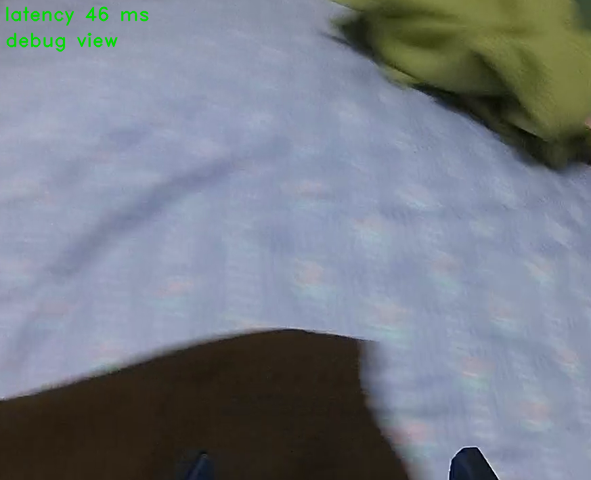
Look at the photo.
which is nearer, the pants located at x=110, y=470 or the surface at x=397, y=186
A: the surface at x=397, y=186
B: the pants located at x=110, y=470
B
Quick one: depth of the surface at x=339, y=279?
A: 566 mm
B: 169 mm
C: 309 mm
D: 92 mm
C
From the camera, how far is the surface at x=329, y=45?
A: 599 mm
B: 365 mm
A
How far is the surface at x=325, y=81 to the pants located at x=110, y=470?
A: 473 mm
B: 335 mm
A
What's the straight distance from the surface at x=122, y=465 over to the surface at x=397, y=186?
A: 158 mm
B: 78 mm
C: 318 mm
C
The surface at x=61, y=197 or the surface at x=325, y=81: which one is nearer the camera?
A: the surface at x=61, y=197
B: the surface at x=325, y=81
A
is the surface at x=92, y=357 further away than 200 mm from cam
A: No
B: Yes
B
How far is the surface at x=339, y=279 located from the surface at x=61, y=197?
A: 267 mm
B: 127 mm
A
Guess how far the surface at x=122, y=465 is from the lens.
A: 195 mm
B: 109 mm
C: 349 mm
A
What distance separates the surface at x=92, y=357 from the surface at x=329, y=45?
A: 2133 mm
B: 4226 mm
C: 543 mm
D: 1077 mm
C
